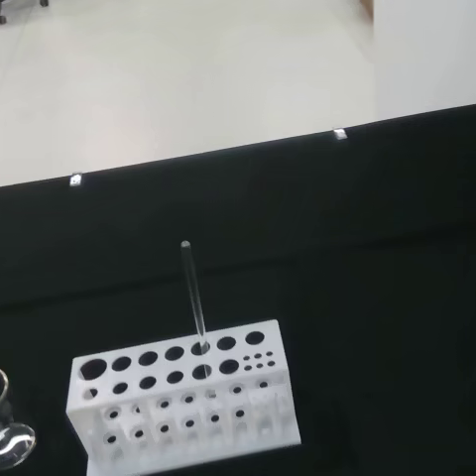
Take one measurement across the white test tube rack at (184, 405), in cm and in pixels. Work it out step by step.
Real size ~ 22.8 cm
Edge pixels: (71, 424), (290, 381)
Apparent size = sqrt((290 - 71)**2 + (424 - 381)**2) = 223 px
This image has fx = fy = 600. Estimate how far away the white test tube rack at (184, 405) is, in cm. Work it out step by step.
Depth = focal length * real size / apparent size = 600 * 22.8 / 223 = 61.3 cm
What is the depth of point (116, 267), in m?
0.912
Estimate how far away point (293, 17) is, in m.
3.537
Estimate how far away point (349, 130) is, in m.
1.157
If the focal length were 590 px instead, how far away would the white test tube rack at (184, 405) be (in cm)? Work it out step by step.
Depth = focal length * real size / apparent size = 590 * 22.8 / 223 = 60.3 cm
